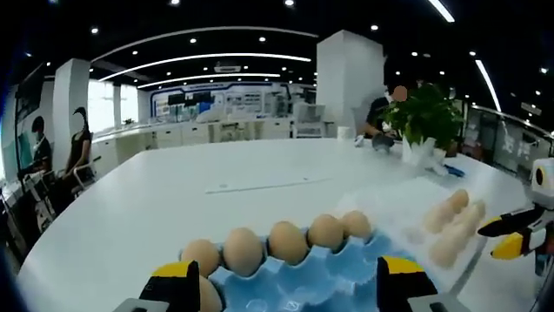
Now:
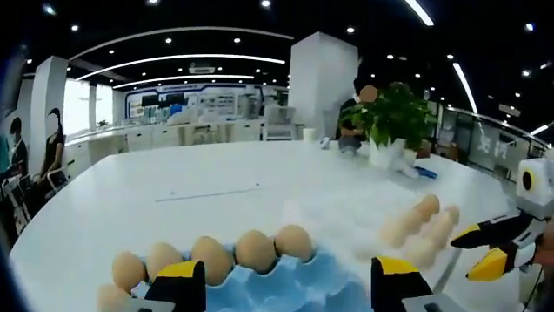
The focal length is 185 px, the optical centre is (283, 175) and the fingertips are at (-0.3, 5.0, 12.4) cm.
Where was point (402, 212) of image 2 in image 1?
[435, 204]
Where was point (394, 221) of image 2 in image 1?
[429, 212]
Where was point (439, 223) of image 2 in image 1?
[469, 214]
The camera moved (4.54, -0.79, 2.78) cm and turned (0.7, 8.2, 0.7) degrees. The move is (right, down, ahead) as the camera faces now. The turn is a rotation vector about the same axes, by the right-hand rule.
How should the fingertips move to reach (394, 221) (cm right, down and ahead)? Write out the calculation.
In image 1: (429, 212)
Lens distortion: too large to triangulate
Depth by eye: about 21.3 cm
Right of the camera: about 15.0 cm
Down from the camera: about 6.3 cm
Offset = (right, down, depth) - fingertips = (15.0, 6.3, 21.3) - (-0.3, 5.0, 12.4) = (15.3, 1.3, 8.9) cm
Would closing now pinch that exact spot? no
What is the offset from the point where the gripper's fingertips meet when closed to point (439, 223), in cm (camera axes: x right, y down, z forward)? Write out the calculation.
In image 1: (469, 214)
Lens distortion: too large to triangulate
Depth by eye: about 20.7 cm
Right of the camera: about 24.6 cm
Down from the camera: about 7.6 cm
Offset = (right, down, depth) - fingertips = (24.6, 7.6, 20.7) - (-0.3, 5.0, 12.4) = (24.9, 2.6, 8.3) cm
Would closing now pinch that exact spot? no
